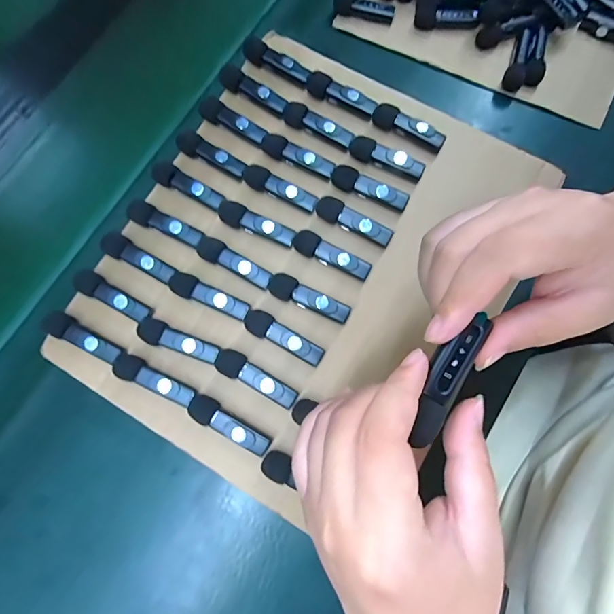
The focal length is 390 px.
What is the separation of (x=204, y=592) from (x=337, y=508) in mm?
243

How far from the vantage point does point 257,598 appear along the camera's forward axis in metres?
0.31

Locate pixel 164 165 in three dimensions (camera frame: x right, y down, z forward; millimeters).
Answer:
(-119, -118, 322)

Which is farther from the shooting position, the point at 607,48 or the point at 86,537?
the point at 607,48

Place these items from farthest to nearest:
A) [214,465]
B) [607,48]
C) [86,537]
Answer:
[607,48] → [86,537] → [214,465]

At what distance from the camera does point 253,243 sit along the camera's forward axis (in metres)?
0.32

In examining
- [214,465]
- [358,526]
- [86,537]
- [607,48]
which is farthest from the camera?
[607,48]

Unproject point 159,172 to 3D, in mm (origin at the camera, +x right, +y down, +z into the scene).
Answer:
(-123, -113, 323)

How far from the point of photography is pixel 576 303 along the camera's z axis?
0.558ft

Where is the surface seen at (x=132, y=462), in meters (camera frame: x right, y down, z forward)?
(-0.149, 0.133, 0.331)

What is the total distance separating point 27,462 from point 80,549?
0.08 metres

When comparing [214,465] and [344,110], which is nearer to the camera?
[214,465]

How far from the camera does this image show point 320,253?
30.5 centimetres

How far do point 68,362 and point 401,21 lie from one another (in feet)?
1.51

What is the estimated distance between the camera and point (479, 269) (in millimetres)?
156

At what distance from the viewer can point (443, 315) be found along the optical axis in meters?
0.17

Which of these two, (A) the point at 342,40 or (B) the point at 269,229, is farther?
(A) the point at 342,40

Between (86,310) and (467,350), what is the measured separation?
0.28 m

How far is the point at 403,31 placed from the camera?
410mm

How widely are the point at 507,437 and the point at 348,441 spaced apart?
0.33 metres

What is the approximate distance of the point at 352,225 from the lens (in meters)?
0.31

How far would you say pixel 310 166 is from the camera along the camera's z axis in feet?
1.05

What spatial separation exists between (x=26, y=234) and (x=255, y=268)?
1134 millimetres
